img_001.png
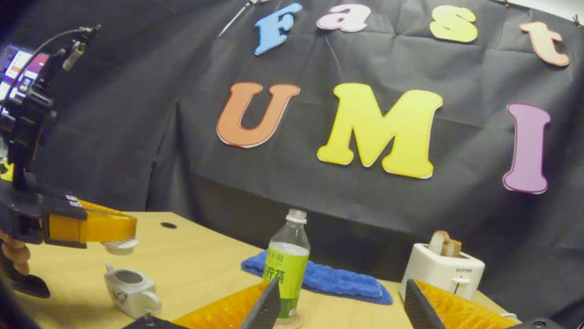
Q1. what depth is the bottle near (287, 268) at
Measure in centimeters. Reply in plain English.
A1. About 30.3 cm.

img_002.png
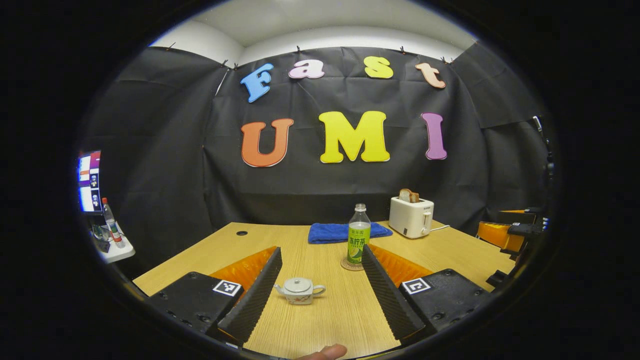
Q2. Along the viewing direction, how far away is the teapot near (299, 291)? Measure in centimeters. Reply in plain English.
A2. Looks like 22.3 cm.

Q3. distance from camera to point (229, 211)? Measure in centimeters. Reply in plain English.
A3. 79.0 cm from the camera.

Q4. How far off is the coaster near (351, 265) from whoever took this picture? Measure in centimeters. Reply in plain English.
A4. Looks like 38.3 cm.

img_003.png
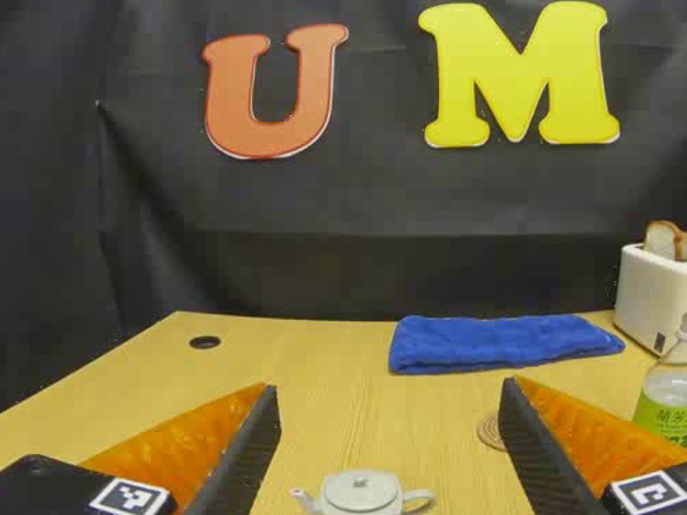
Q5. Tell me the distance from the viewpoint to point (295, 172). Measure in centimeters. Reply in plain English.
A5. Point (295, 172) sits about 76.5 cm away.

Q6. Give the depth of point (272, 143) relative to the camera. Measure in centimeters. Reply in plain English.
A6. 77.5 cm from the camera.

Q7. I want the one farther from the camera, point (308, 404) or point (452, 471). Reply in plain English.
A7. Point (308, 404), I'd say.

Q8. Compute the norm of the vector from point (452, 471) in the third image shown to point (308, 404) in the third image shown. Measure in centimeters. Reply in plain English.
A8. About 20.3 cm, straight-line.

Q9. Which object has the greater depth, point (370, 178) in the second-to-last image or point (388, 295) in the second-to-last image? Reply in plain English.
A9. Point (370, 178) in the second-to-last image is further.

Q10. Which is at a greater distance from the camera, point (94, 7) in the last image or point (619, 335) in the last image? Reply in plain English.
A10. Point (94, 7) in the last image is more distant.

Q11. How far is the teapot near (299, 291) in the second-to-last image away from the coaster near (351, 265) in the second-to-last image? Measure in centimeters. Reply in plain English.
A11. Just about 20.7 cm.

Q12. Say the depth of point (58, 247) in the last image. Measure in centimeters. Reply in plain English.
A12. Looks like 77.1 cm.

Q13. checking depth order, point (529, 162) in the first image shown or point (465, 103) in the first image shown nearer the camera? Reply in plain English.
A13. Going with point (529, 162) in the first image shown.

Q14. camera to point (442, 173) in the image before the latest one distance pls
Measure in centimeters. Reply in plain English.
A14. The camera is 64.8 cm from point (442, 173) in the image before the latest one.

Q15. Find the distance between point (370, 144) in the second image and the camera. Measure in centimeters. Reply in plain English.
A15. I'd estimate 71.5 cm.

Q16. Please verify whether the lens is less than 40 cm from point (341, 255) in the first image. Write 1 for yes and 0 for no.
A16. 0

